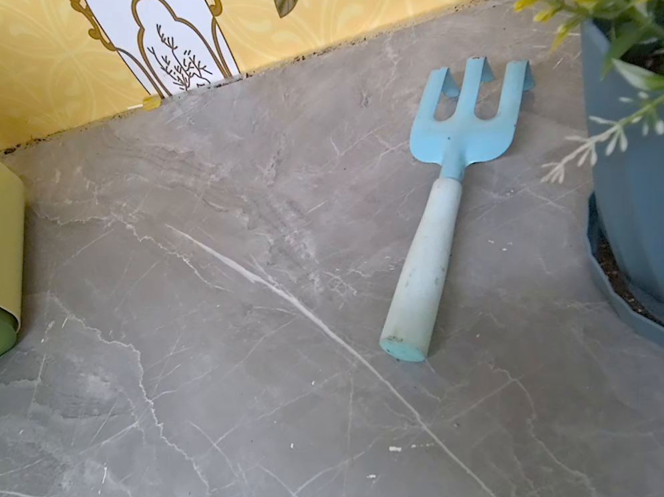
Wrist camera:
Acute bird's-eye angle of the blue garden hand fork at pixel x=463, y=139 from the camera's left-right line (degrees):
64 deg
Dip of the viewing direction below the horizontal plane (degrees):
49 deg
